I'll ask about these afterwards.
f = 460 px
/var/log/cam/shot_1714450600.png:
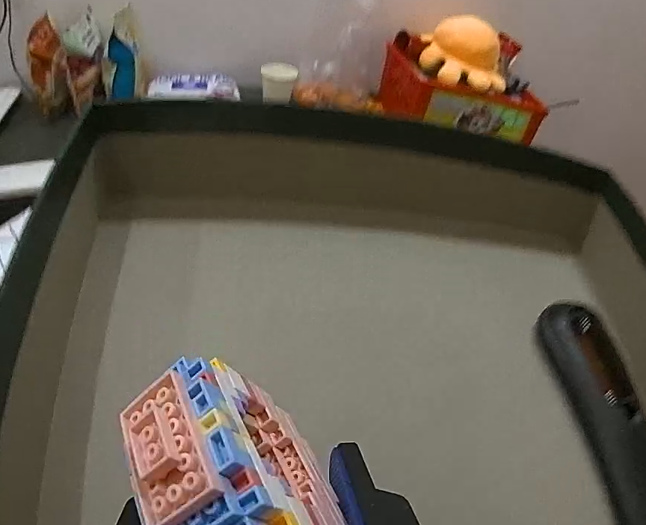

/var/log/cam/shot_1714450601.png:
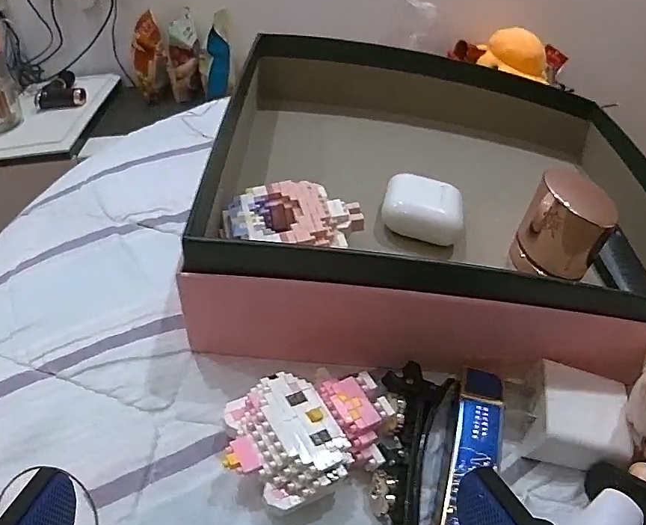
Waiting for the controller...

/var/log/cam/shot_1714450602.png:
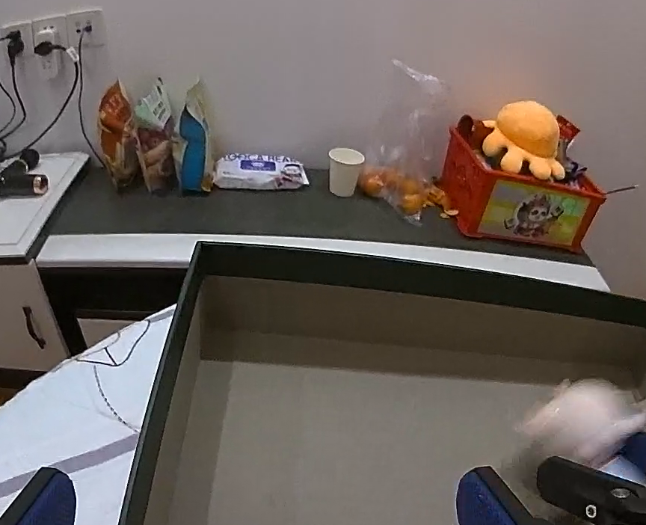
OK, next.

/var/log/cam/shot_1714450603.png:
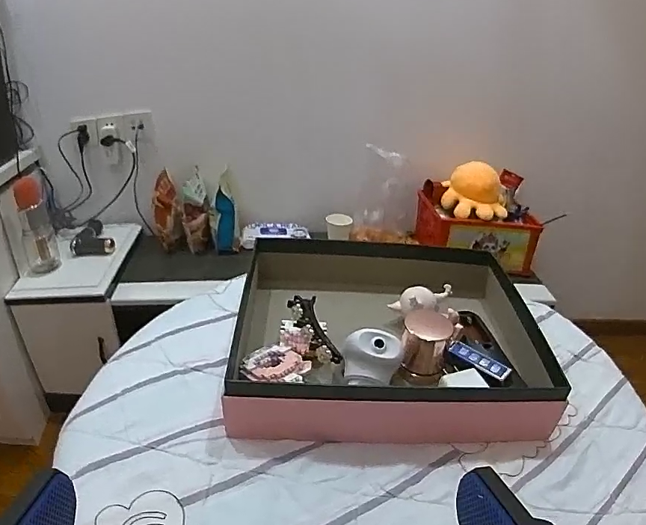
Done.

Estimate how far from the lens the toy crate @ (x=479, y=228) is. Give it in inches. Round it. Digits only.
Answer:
47
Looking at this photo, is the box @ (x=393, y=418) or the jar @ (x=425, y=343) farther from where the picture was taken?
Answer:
jar
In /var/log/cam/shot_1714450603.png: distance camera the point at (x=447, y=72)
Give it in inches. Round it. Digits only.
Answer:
48
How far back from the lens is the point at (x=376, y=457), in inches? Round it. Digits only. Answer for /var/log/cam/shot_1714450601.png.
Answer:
6
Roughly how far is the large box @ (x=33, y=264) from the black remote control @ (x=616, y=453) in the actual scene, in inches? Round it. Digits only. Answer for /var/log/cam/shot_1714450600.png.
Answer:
9
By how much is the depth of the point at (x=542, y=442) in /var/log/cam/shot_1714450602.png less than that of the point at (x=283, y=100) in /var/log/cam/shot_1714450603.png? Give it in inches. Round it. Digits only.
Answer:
42
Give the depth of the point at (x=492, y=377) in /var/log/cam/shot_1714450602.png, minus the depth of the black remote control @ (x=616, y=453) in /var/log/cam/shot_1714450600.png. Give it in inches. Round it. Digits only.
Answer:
3
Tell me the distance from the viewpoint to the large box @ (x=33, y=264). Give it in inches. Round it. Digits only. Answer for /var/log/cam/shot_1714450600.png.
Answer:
5
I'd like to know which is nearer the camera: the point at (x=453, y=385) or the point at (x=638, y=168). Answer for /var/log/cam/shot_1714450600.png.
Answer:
point at (x=453, y=385)
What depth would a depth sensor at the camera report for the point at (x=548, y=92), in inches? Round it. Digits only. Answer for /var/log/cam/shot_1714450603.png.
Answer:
50
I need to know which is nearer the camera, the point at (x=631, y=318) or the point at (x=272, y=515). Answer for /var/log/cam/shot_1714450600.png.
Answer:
point at (x=272, y=515)
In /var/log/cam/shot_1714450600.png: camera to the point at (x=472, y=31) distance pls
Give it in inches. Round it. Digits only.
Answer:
32
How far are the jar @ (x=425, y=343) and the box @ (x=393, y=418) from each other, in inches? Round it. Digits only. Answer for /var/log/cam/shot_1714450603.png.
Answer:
3
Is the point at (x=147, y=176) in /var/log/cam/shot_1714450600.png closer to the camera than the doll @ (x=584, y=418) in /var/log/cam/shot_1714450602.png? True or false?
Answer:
false
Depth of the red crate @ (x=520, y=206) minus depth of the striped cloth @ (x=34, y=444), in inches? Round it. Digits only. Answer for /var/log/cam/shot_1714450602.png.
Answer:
29
